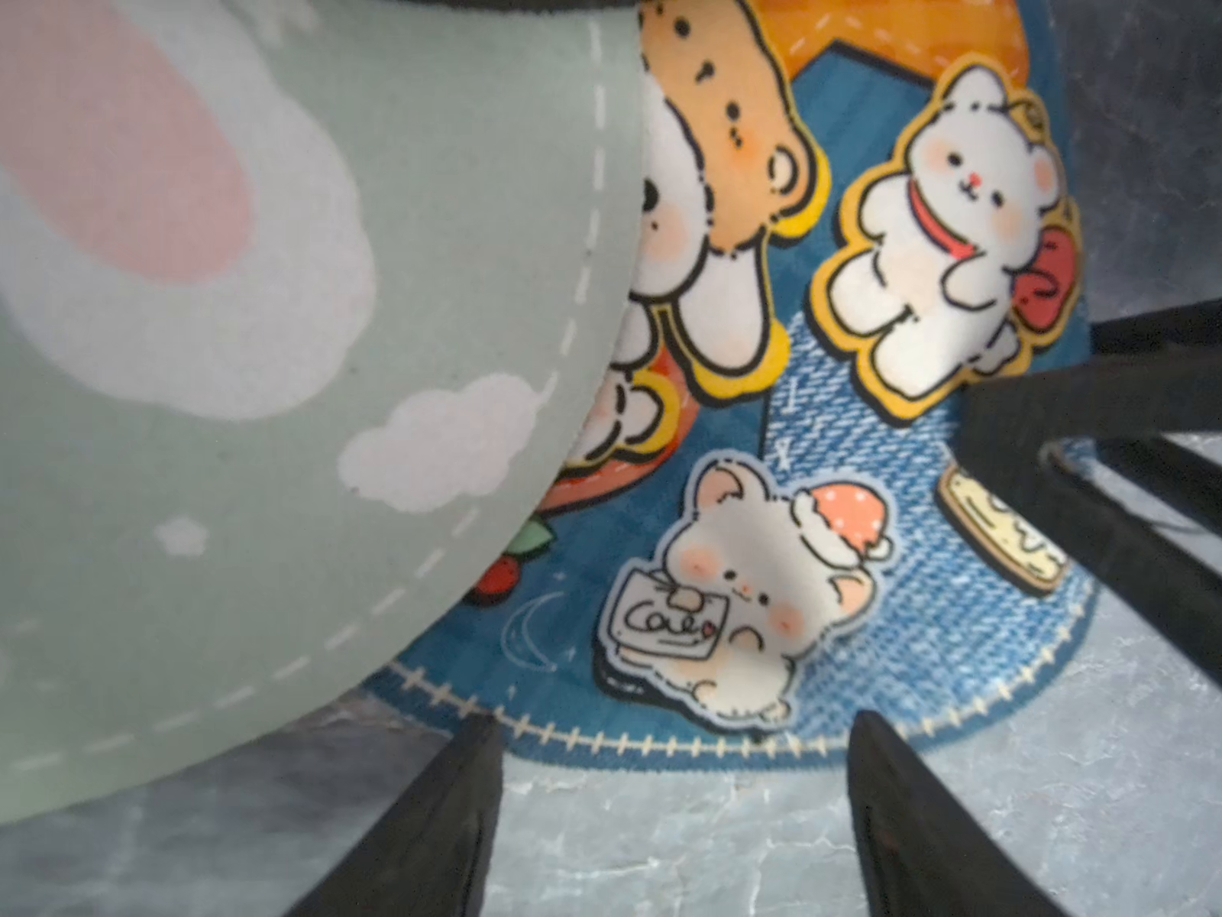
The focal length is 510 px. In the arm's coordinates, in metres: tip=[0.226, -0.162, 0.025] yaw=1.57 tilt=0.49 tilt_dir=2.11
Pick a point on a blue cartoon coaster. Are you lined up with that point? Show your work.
Blue cartoon coaster: pixel (764, 571)
Spot straight below the gripper: (640, 711)
Offset right in the image ≈ 0.026 m
Offset up in the image ≈ 0.025 m
Image right, in the arm's axes = (cos(yaw), sin(yaw)) = (cos(1.57), sin(1.57)) = (0.001, 1.000)
Image up, in the arm's axes = (-sin(yaw), cos(yaw)) = (-1.000, 0.001)
Move = offset right × image right + offset up × image up = 0.026 × (0.001, 1.000) + 0.025 × (-1.000, 0.001) = (-0.025, 0.026) m
Goal = tip + move = (0.226, -0.162) + (-0.025, 0.026) = (0.201, -0.136) m
Length of the move = √((-0.025)² + 0.026²) = 0.036 m
Lined up (within 0.02 m)? 0.036 ≥ 0.02, so no
